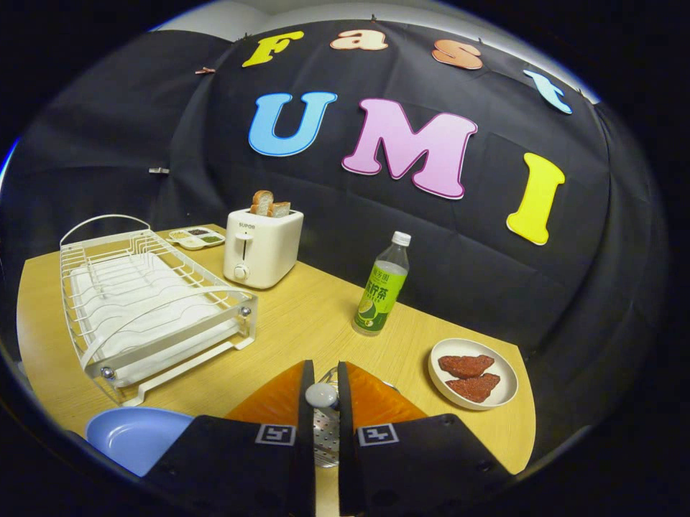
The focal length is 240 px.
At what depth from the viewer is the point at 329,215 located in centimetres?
66.0

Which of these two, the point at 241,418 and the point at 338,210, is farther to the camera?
the point at 338,210

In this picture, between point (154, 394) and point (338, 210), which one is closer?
point (154, 394)

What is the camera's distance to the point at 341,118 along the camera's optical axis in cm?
57.1

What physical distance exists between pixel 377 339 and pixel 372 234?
345 mm

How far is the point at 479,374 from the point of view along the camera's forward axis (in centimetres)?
30.3

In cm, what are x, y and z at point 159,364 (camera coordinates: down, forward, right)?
(14.5, 18.8, -22.1)

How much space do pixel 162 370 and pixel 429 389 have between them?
0.369m

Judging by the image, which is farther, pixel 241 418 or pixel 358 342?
pixel 358 342

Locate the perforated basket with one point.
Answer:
[325,438]

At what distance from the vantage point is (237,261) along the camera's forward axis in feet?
1.395

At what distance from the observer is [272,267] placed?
44.6 cm

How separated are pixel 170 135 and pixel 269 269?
94.3cm

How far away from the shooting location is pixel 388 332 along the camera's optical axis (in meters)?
0.417

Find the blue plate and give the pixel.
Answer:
(133, 434)

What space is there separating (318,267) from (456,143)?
22.82 inches

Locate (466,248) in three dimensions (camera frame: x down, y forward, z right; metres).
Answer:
(-0.035, 0.576, 0.327)

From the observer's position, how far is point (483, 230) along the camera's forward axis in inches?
21.75

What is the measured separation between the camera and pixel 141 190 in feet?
2.203

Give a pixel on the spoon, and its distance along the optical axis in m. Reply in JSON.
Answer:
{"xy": [321, 396], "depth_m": 0.088}
